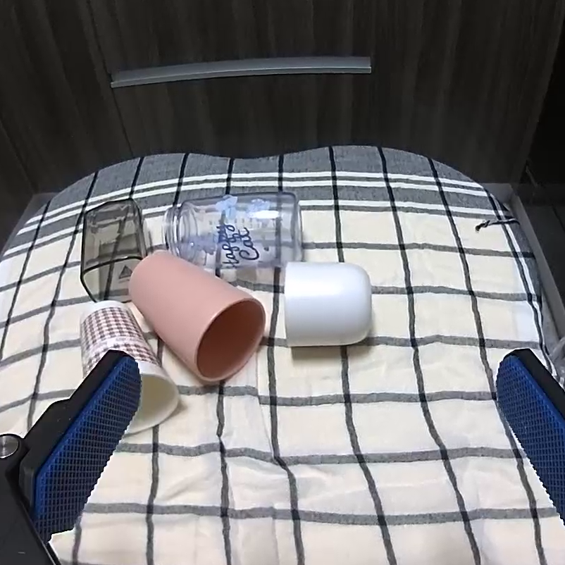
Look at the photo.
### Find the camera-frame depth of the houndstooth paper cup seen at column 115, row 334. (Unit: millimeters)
296 millimeters

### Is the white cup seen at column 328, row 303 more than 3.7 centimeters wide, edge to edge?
yep

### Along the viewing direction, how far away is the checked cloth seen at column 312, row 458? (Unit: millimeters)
285 millimeters

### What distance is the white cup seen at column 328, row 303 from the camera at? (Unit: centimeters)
31.6 centimeters

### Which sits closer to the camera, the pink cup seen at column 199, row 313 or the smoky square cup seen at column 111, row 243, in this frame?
the pink cup

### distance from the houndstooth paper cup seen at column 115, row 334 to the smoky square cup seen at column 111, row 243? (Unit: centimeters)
10.8 centimeters

